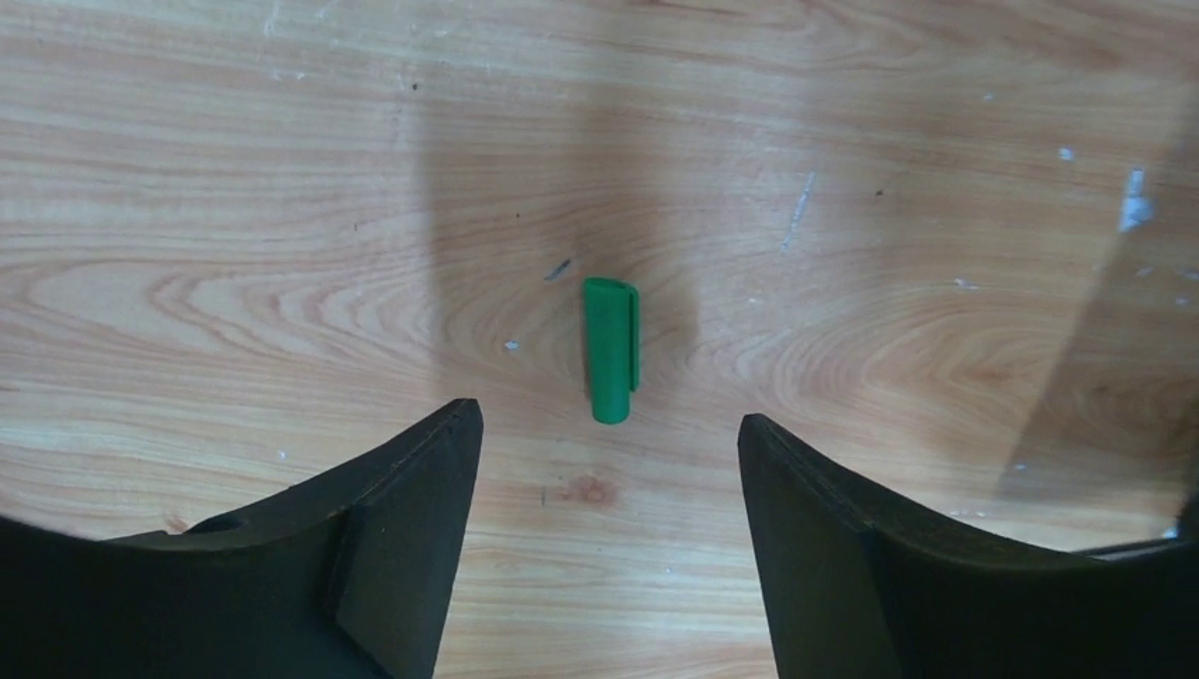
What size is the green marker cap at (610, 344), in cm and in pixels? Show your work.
Actual span ≈ 4.1 cm
Edges: (610, 279), (610, 423)
Span in the image = 423 - 279 = 144 px
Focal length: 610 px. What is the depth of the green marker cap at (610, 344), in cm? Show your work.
Distance = focal length · actual span / span in the image = 610 · 4.1 / 144 = 17.4 cm
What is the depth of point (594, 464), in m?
0.190
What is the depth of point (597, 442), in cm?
18.7
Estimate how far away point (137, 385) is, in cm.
16.9
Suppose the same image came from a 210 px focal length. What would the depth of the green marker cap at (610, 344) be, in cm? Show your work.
Distance = focal length · actual span / span in the image = 210 · 4.1 / 144 = 6.0 cm
